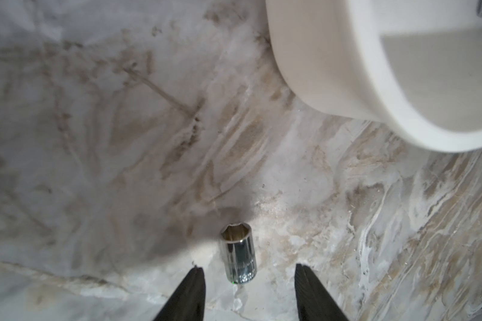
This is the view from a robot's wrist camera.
Q1. Give me the depth of the short cylinder. (in centimetres) Round it. Digits only.
A1. 10

Q2. For a two-finger grasp, how wide is the short cylinder (centimetres)? Round it. Digits only.
A2. 2

